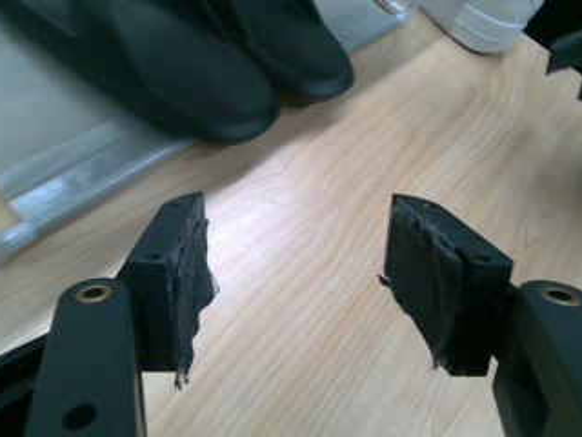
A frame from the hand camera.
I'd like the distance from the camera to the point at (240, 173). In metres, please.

About 0.276 m from the camera.

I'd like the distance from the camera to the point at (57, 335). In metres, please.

About 0.058 m from the camera.

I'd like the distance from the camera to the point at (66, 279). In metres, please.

About 0.200 m from the camera.

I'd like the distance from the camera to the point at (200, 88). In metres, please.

About 0.253 m from the camera.

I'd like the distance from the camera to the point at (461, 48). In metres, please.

About 0.483 m from the camera.

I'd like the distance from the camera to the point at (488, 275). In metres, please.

About 0.075 m from the camera.

